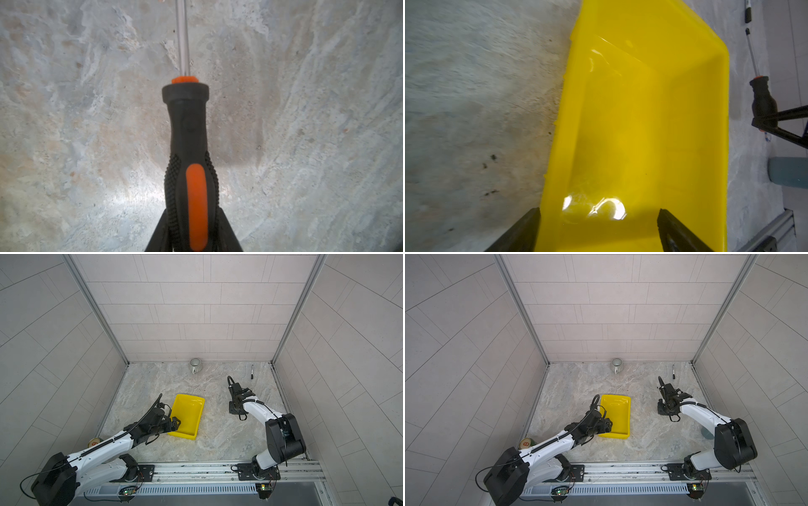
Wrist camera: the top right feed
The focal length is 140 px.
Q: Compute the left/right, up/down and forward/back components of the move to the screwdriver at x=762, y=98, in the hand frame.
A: Right by 31 centimeters / up by 1 centimeter / forward by 21 centimeters
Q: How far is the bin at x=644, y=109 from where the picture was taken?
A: About 19 centimeters
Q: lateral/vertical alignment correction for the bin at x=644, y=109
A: Right by 6 centimeters / up by 2 centimeters
